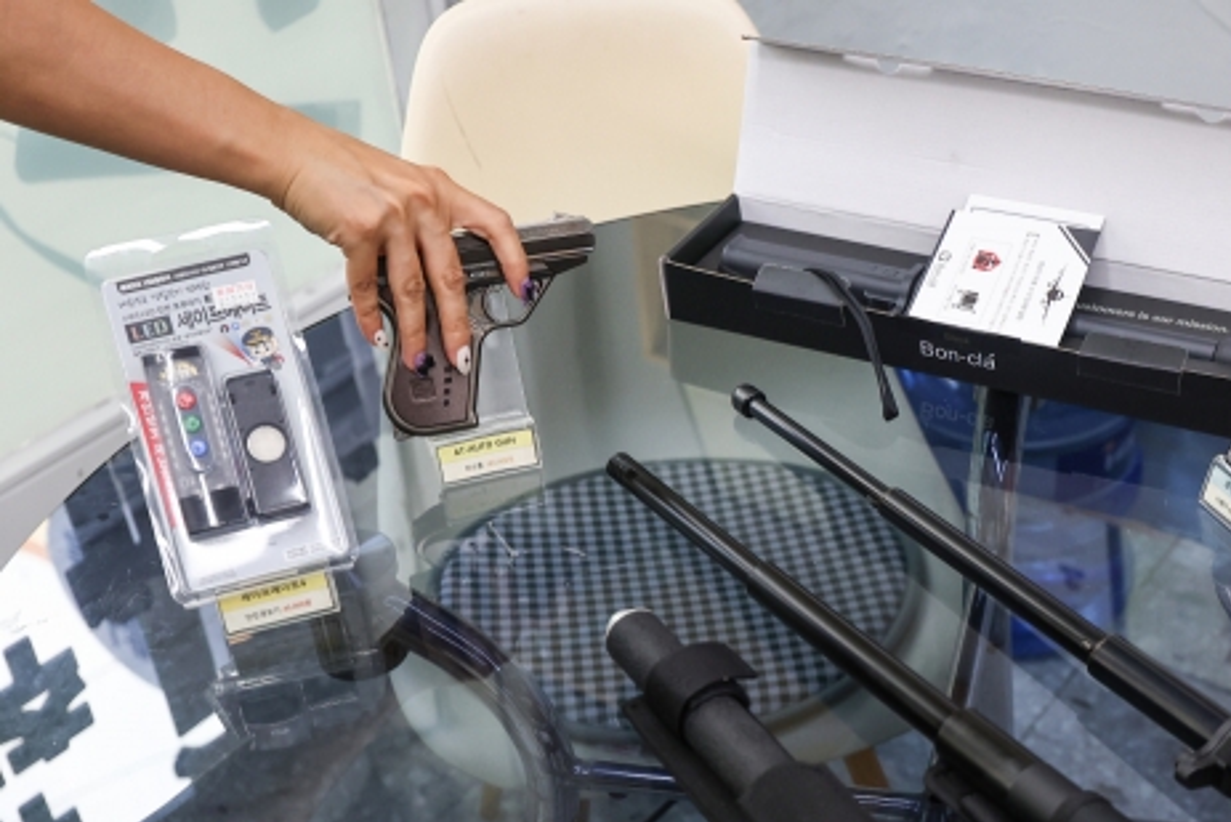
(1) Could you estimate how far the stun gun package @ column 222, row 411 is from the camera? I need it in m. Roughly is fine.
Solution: From where the picture was taken, the stun gun package @ column 222, row 411 is about 1.48 metres away.
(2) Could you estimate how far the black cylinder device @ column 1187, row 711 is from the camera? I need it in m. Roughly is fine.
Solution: From where the picture was taken, the black cylinder device @ column 1187, row 711 is about 1.29 metres away.
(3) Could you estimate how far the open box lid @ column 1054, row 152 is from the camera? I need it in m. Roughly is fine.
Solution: From where the picture was taken, the open box lid @ column 1054, row 152 is about 1.64 metres away.
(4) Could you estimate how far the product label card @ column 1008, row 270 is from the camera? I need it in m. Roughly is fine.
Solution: From where the picture was taken, the product label card @ column 1008, row 270 is about 1.62 metres away.
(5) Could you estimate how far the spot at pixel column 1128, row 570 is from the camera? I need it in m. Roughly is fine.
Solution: From where the picture was taken, the spot at pixel column 1128, row 570 is about 1.53 metres away.
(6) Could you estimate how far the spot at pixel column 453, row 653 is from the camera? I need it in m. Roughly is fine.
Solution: From where the picture was taken, the spot at pixel column 453, row 653 is about 1.49 metres away.
